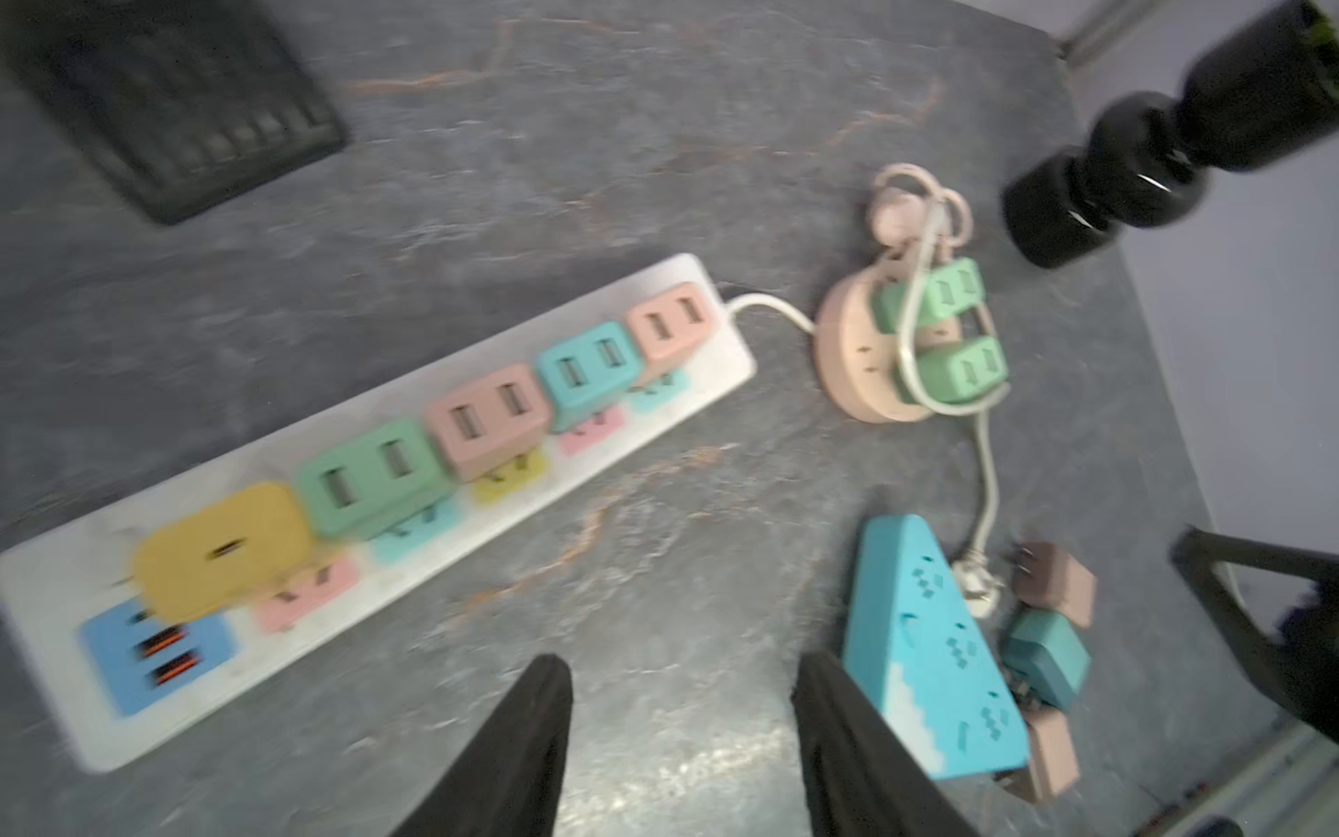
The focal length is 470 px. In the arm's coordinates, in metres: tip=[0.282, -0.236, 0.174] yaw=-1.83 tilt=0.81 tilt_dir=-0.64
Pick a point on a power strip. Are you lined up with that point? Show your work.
Power strip: at (258, 632)
Spot straight below the gripper: (561, 604)
Offset right in the image ≈ -0.113 m
Offset up in the image ≈ -0.002 m
Image right, in the arm's axes = (cos(yaw), sin(yaw)) = (cos(-1.83), sin(-1.83)) = (-0.256, -0.967)
Image up, in the arm's axes = (-sin(yaw), cos(yaw)) = (0.967, -0.256)
Move = offset right × image right + offset up × image up = -0.113 × (-0.256, -0.967) + (-0.002) × (0.967, -0.256) = (0.027, 0.110) m
Goal = tip + move = (0.282, -0.236) + (0.027, 0.110) = (0.309, -0.126) m
Length of the move = √(0.027² + 0.110²) = 0.113 m
Lined up (within 0.02 m)? 0.113 ≥ 0.02, so no
